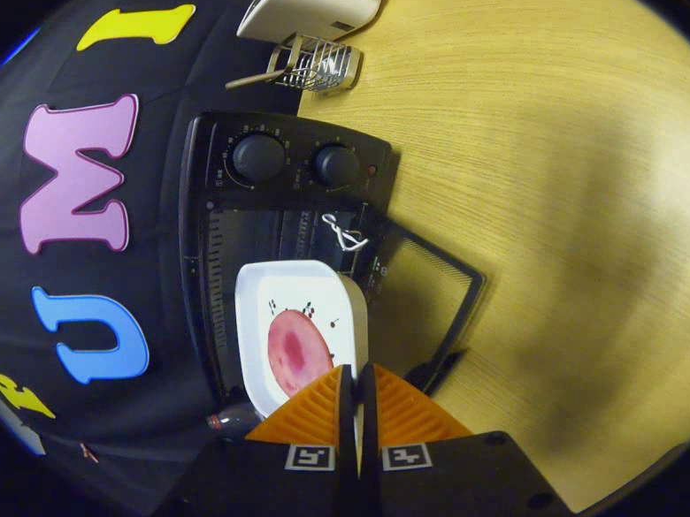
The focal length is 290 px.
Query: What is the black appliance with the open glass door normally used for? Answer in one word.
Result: Cooking
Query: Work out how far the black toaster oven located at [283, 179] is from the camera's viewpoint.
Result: ~0.206 m
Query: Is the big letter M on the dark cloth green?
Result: No, the letter M is pinkish purple.
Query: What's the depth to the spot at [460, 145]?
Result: ~0.211 m
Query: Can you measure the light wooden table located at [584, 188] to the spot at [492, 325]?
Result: ~0.142 m
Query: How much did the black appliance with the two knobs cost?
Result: Can't tell from the photo.
